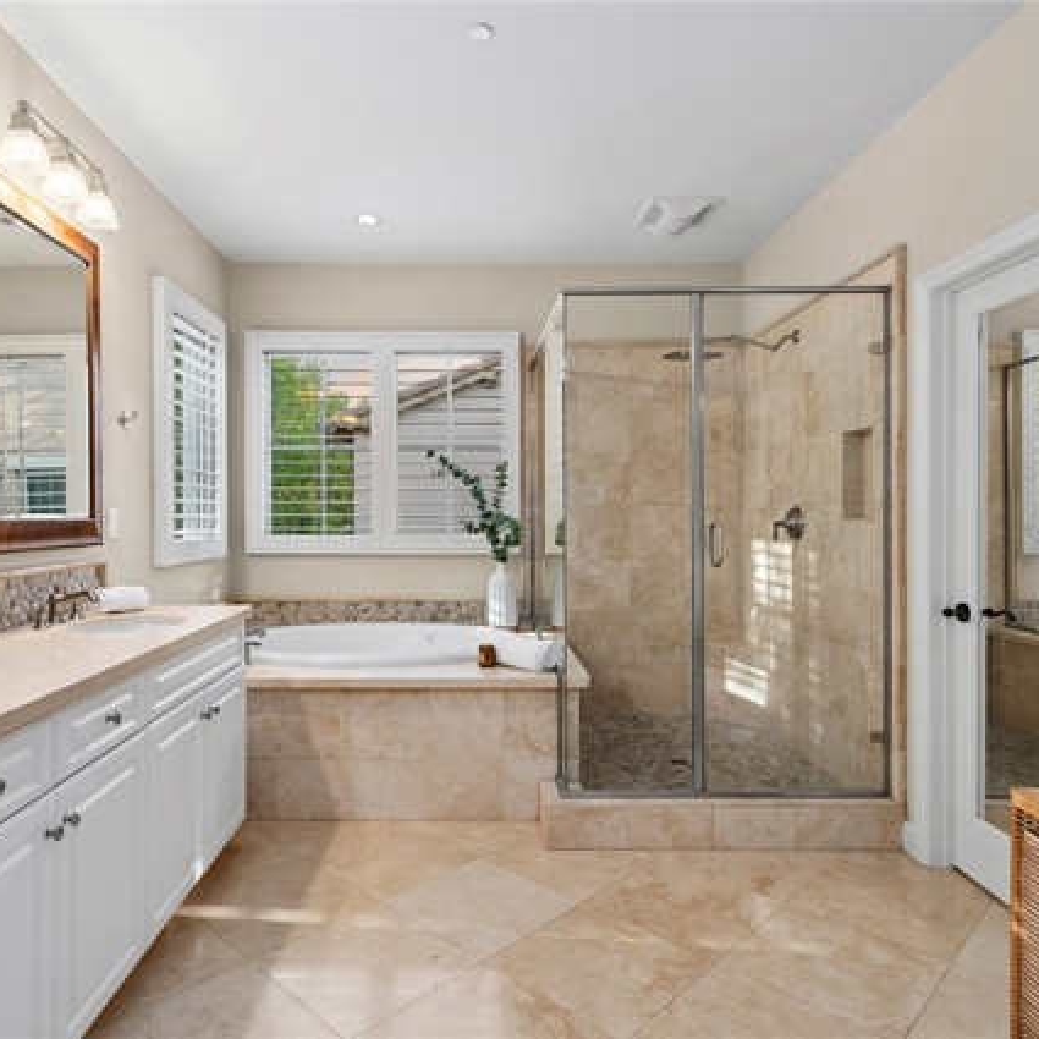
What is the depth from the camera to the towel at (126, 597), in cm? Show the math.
Edge pixels: (96, 601), (150, 598)
Actual span across the line of sight ≈ 20.2 cm
Span in the image = √((150 - 96)² + (601 - 598)²) = 54 px
Focal length ≈ 740 px
Distance from the camera = focal length · actual span / span in the image = 740 · 20.2 / 54 = 276.8 cm
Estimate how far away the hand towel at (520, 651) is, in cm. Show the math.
Edge pixels: (477, 648), (563, 656)
Actual span across the line of sight ≈ 37.9 cm
Span in the image = √((563 - 477)² + (656 - 648)²) = 86 px
Distance from the camera = focal length · actual span / span in the image = 740 · 37.9 / 86 = 326.1 cm
